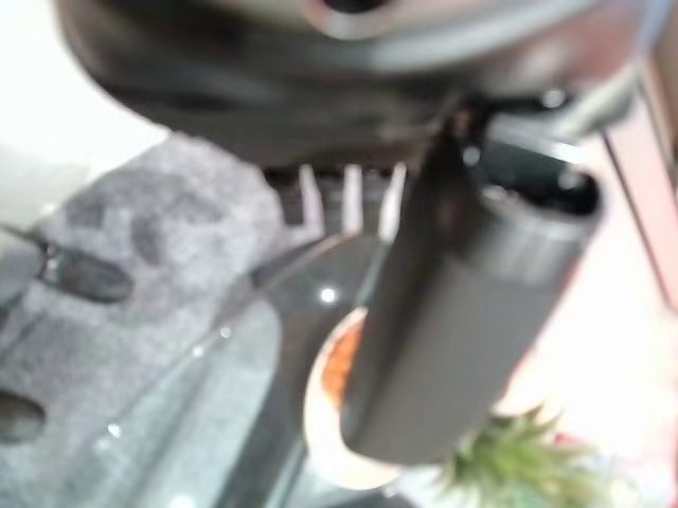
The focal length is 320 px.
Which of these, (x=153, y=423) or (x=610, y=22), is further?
(x=153, y=423)

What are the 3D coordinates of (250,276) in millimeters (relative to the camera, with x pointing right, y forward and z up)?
(-208, 636, -20)

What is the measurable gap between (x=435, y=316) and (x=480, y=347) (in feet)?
0.039

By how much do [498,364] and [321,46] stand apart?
0.218 ft

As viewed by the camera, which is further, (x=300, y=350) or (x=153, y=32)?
(x=300, y=350)

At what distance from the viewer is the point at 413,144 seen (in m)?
0.064

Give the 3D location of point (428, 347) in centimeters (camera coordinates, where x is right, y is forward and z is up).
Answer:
(1.6, 6.8, -1.7)

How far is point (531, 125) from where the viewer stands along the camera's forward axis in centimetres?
5.2

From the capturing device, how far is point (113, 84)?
0.170 ft

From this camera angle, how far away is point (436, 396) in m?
0.078

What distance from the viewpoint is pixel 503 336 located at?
0.206 feet

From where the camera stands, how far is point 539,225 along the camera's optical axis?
0.157 ft

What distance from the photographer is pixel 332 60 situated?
1.73 inches

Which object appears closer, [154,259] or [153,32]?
[153,32]

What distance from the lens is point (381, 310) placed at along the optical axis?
0.250 feet

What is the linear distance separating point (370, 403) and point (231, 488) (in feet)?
0.944

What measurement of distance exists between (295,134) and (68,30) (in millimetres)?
36
